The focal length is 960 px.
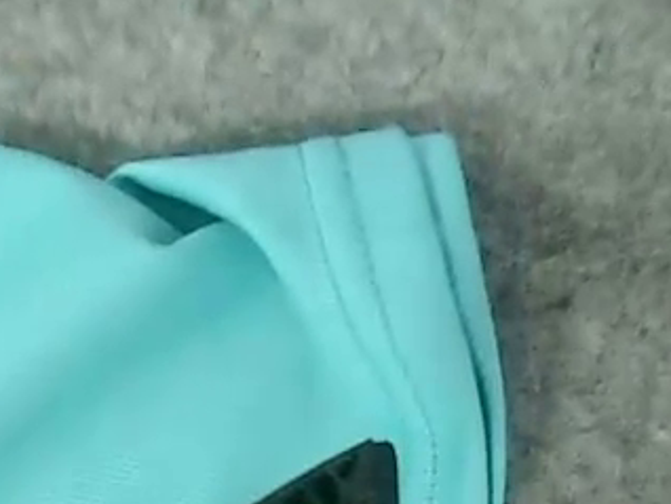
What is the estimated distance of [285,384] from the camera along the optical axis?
0.192m

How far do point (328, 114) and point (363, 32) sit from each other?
17 millimetres

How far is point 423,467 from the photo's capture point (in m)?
0.188

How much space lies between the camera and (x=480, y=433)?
0.612ft

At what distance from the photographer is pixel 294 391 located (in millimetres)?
192

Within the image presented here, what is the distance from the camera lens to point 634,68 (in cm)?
18.8

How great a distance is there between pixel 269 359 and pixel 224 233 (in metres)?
0.027

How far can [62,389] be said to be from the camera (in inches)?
7.12

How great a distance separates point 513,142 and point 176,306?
0.074 metres

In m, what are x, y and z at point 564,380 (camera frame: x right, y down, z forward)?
(0.047, 0.027, 0.194)

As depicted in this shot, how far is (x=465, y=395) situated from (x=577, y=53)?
7.1cm

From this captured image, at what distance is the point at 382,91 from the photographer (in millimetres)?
188

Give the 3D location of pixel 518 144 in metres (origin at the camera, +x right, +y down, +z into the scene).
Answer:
(0.036, -0.021, 0.189)

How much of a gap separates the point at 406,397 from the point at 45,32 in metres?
0.096

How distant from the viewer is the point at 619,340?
0.193 meters

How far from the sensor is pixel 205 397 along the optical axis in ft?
0.631

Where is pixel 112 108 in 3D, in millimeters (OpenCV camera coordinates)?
(-42, -27, 189)

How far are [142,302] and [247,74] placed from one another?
0.157 feet
